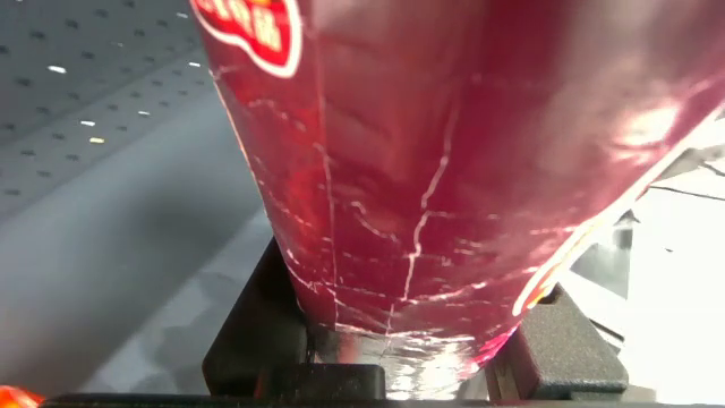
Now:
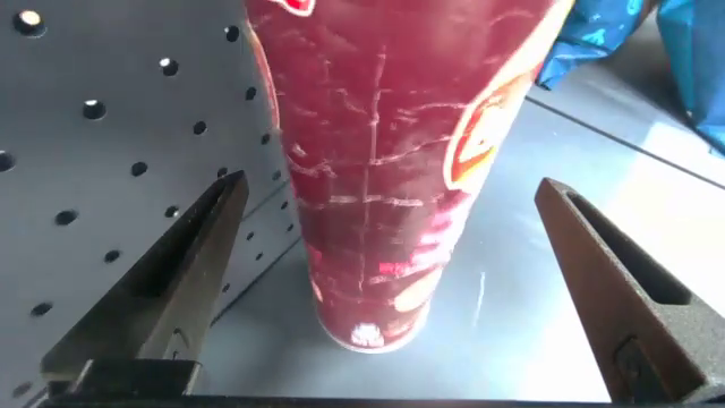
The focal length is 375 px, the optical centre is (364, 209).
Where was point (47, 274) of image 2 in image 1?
out of view
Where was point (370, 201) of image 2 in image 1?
moved
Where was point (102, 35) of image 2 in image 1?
out of view
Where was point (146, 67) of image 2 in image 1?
out of view
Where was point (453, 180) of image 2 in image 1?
moved
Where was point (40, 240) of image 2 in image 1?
out of view
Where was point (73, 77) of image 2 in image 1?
out of view
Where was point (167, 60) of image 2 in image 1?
out of view
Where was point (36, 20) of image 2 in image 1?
out of view
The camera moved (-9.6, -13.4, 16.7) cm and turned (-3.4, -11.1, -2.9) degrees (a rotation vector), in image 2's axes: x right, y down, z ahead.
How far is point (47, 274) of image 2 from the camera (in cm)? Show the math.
Same point in image 1: out of view, so can't triangulate
Depth ≈ 11.6 cm
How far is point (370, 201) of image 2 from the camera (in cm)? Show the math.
Same point in image 1: it moved, so can't triangulate
Depth ≈ 8.3 cm
